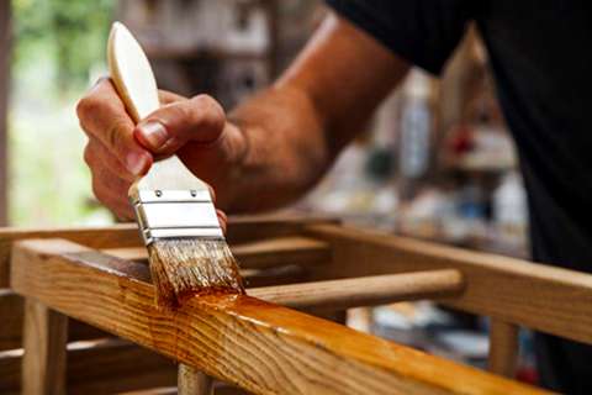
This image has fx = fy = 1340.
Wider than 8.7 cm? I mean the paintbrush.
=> No
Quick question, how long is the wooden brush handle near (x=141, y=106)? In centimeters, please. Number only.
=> 12.0
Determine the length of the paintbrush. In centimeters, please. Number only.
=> 17.4
